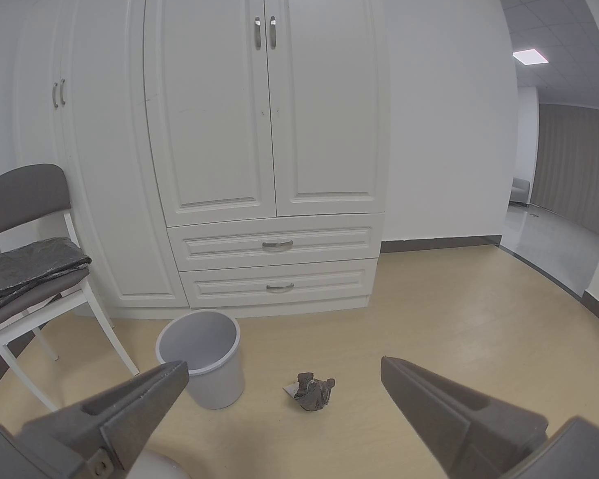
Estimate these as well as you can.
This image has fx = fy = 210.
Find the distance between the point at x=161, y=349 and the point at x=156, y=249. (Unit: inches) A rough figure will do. 16 in
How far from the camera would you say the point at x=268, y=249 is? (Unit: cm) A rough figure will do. 75 cm
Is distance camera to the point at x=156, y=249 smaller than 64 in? yes
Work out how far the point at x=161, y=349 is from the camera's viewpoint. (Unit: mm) 429 mm
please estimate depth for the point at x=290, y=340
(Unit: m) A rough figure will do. 0.76 m
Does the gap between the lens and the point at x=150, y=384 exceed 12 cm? no
